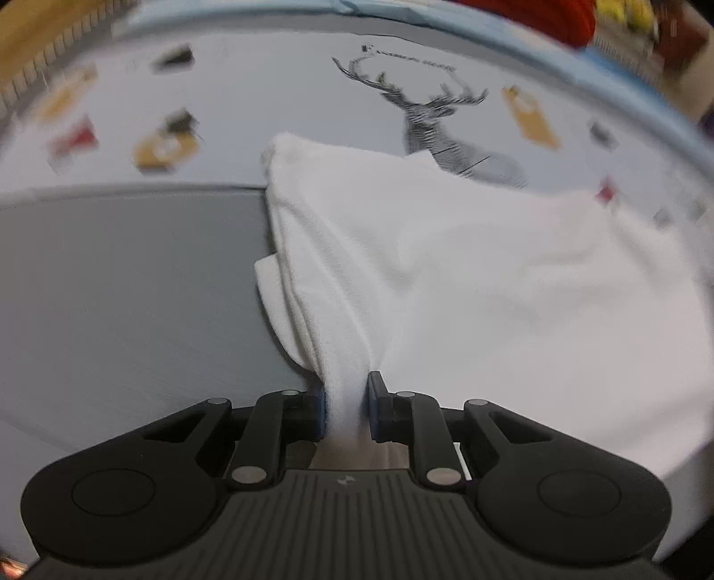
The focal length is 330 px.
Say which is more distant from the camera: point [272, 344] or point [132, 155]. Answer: Point [132, 155].
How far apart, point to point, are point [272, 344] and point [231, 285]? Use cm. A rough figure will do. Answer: 5 centimeters.
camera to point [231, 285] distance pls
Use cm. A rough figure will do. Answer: 20 centimeters.
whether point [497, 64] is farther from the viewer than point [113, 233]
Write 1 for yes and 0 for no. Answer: 1
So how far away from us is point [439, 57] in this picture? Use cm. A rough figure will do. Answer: 35 centimeters.
